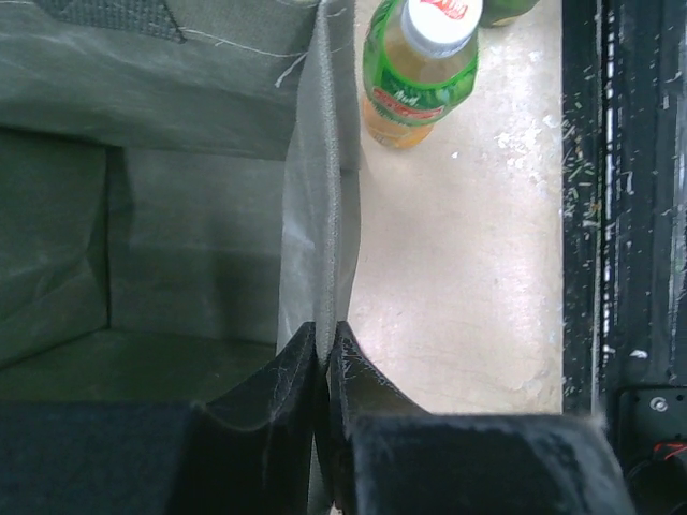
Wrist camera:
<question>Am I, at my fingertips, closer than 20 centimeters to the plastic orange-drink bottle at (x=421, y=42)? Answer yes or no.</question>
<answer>yes</answer>
